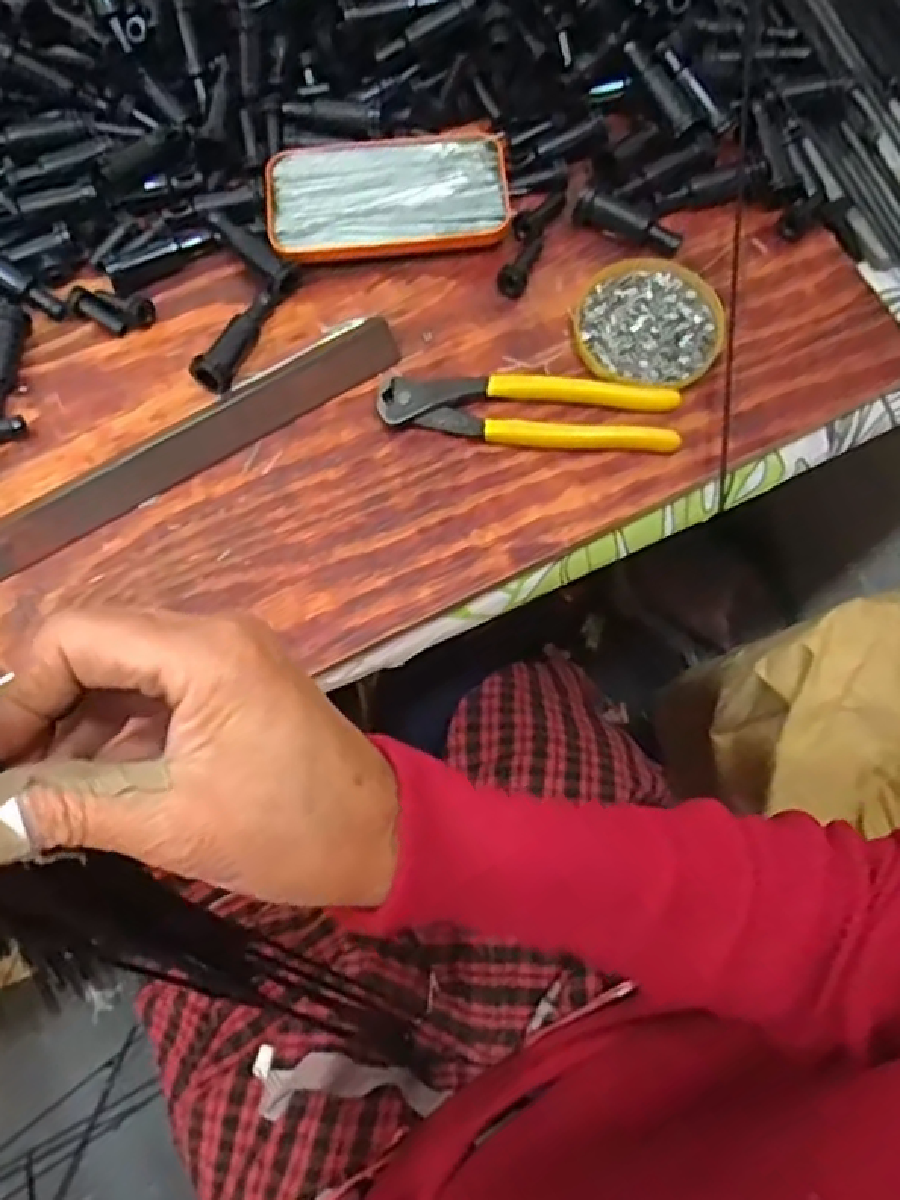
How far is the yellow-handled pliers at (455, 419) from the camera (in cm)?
49.3
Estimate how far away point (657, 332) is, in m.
0.501
